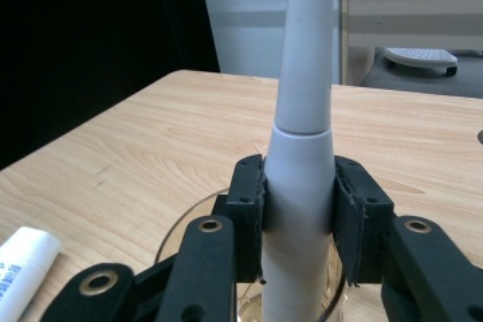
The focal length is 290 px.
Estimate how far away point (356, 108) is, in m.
0.379
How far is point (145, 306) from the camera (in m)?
0.061
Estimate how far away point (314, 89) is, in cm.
7.9
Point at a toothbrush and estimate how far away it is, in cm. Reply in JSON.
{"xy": [298, 181], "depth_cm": 8.6}
